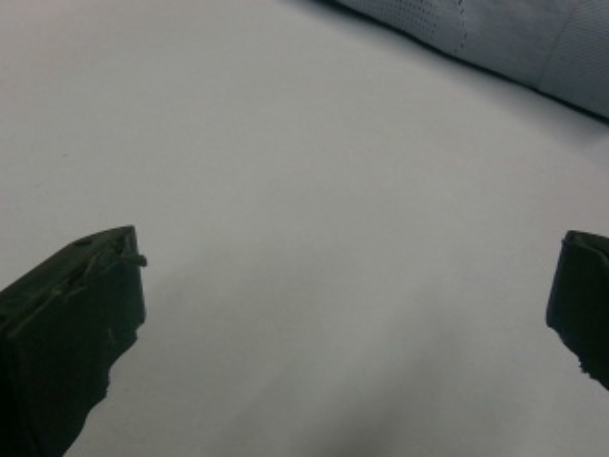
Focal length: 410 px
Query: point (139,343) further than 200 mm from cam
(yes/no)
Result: no
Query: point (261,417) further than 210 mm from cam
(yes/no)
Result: no
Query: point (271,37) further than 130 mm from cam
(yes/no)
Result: yes
